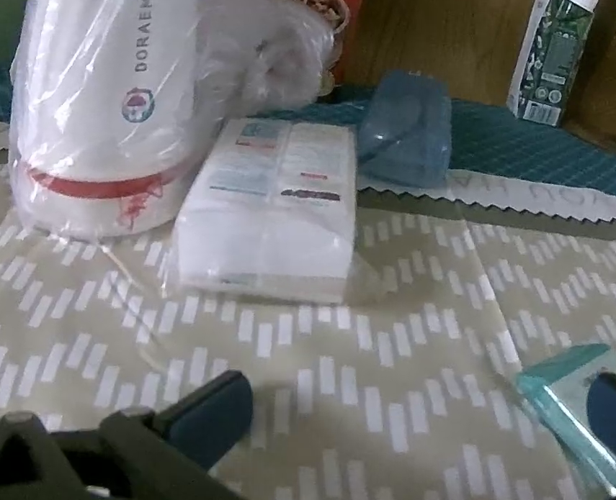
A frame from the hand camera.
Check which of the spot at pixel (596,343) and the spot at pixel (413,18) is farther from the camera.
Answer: The spot at pixel (413,18)
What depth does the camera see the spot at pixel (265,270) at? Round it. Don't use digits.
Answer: Eighteen centimetres
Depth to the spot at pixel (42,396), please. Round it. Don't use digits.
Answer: Fifteen centimetres
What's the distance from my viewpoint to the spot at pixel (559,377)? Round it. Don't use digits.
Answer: Sixteen centimetres
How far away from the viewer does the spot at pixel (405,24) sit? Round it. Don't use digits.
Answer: Forty-six centimetres
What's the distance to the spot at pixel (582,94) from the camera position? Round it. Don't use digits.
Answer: Forty-six centimetres
